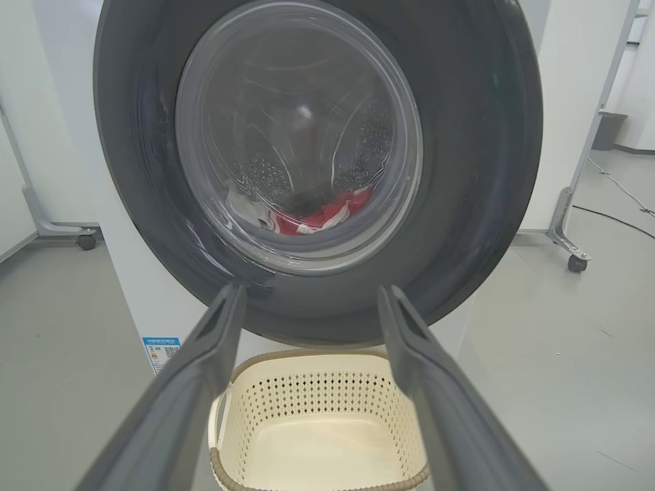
Query: Using depth, how far is the surface at (552, 203) from the surface at (606, 70)?
[A] 15.5 inches [B] 33.5 inches
Result: A
Query: Is the surface at (265, 80) further away from the camera than the surface at (552, 203)?
[A] No [B] Yes
Result: A
Query: What's the distance from my viewpoint to the surface at (101, 39)?
[A] 12.6 inches [B] 22.8 inches [C] 41.3 inches
Result: A
Query: Say whether the surface at (98, 80) is located less than 6.2 inches from the camera that shot this.
[A] Yes [B] No
Result: B
